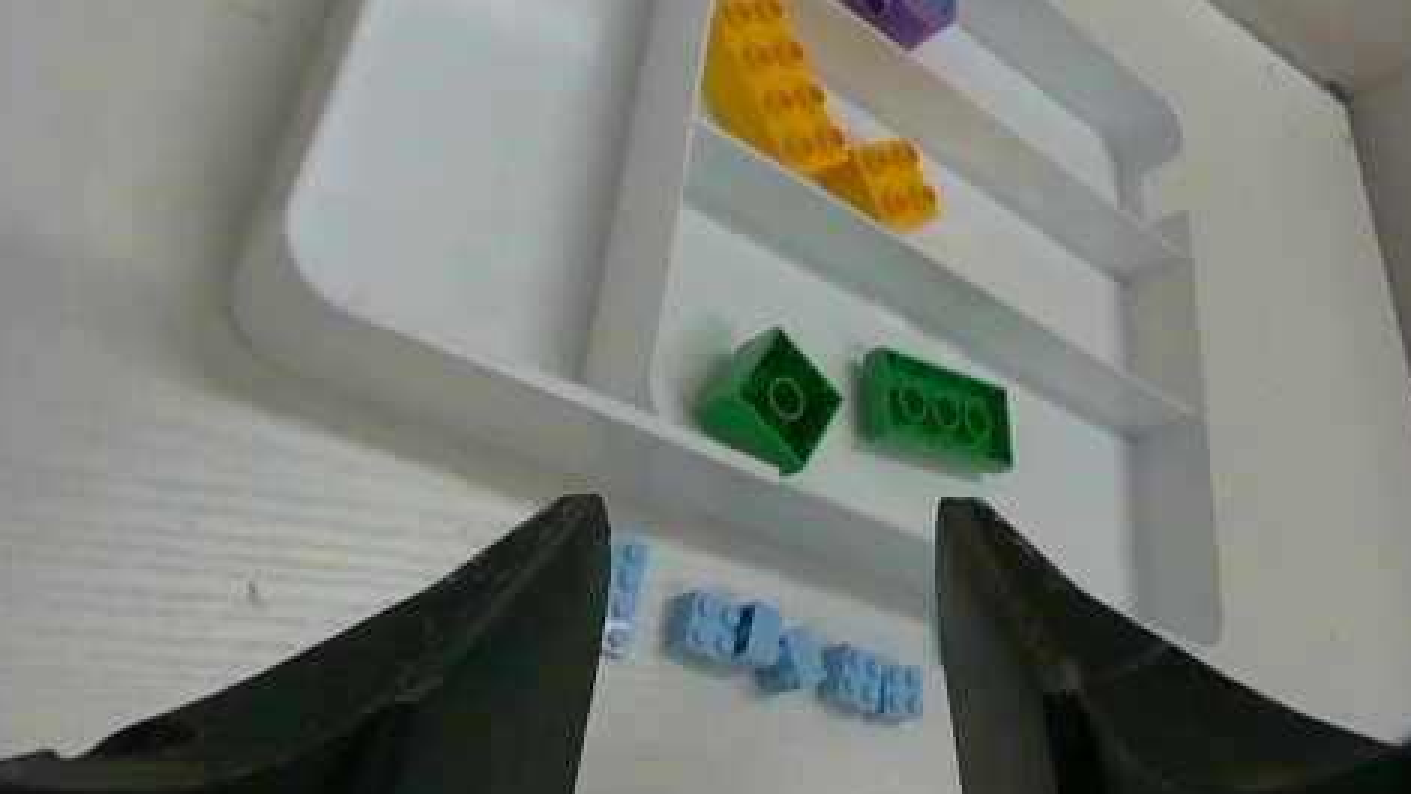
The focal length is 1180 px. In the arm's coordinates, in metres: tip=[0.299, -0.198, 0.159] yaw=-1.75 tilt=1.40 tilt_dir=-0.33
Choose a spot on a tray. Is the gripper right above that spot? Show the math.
Tray: pixel (483, 79)
Spot straight below the gripper: (347, 710)
Error right in the picture ≈ 0.006 m
Error up in the picture ≈ 0.177 m
Picture right, in the arm's axes = (cos(yaw), sin(yaw)) = (cos(-1.75), sin(-1.75)) = (-0.178, -0.984)
Picture up, in the arm's axes = (-sin(yaw), cos(yaw)) = (0.984, -0.178)
Move = error right × picture right + error up × picture up = 0.006 × (-0.178, -0.984) + 0.177 × (0.984, -0.178) = (0.173, -0.037) m
Target = tip + move = (0.299, -0.198) + (0.173, -0.037) = (0.472, -0.235) m
Length of the move = √(0.173² + (-0.037)²) = 0.177 m
Lined up (within 0.02 m)? 0.177 ≥ 0.02, so no
